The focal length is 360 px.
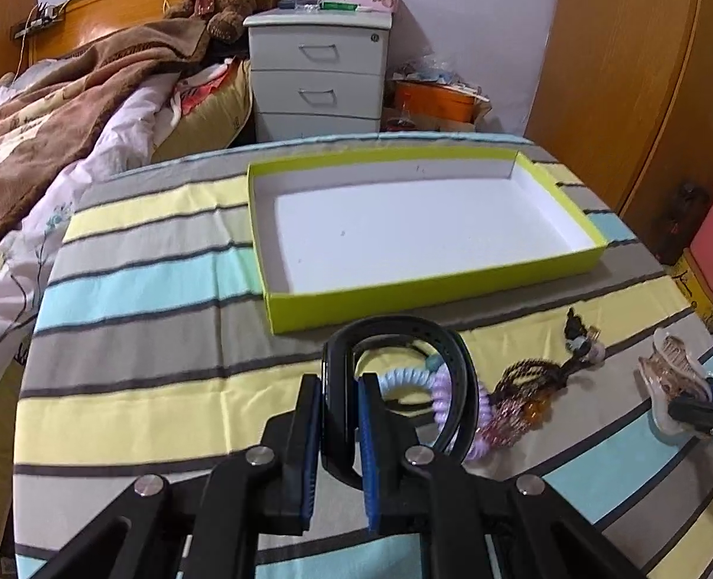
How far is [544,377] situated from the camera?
0.611 feet

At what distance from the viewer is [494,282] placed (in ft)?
0.787

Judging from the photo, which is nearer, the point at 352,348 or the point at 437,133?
the point at 352,348

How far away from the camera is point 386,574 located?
0.130 meters

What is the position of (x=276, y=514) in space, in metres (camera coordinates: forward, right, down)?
(0.061, -0.015, 0.045)

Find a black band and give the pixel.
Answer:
(461,357)

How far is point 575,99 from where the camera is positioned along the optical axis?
87.6 cm

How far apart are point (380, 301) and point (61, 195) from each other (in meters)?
0.494

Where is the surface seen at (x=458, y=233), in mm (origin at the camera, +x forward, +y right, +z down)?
(291, 85, -47)

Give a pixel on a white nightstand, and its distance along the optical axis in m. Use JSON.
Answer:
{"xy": [318, 73], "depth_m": 0.889}

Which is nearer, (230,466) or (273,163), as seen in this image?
(230,466)

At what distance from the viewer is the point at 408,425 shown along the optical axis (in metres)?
0.093

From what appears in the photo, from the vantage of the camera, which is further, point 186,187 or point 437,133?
point 437,133

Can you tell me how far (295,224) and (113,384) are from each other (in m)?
0.178

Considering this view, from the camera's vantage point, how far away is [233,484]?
0.205 ft

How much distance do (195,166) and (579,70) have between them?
1143 mm

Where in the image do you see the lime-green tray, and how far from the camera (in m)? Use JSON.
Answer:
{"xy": [419, 291], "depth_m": 0.219}

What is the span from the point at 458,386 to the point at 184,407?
144mm

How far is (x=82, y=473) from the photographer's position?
13.7cm

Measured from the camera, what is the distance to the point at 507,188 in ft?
1.157
